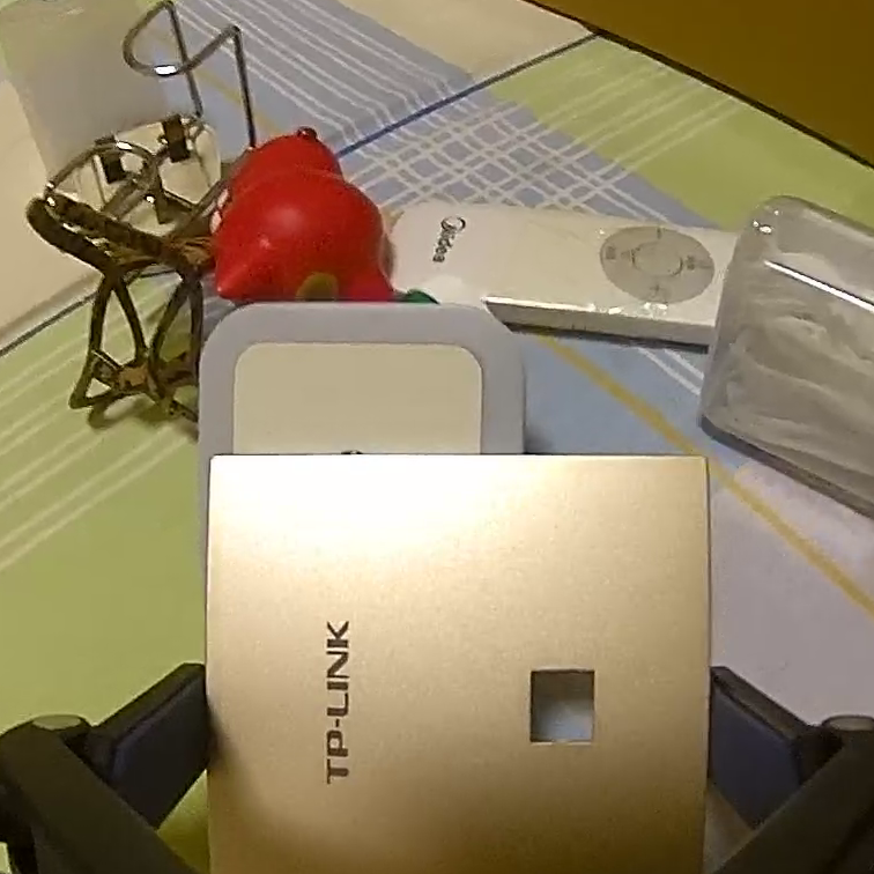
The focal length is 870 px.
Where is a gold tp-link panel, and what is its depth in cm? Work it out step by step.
Location: (458, 671)
Endpoints: (207, 687), (710, 686)
Apparent span = √((710 - 207)² + (687 - 686)²) = 503 px
Actual span ≈ 8.4 cm
Depth = focal length × actual span / apparent span = 870 × 8.4 / 503 = 14.5 cm
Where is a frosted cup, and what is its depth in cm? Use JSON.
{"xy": [65, 69], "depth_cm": 24.3}
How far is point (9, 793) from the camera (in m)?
0.081
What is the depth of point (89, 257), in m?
0.194
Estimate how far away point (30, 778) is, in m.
0.080
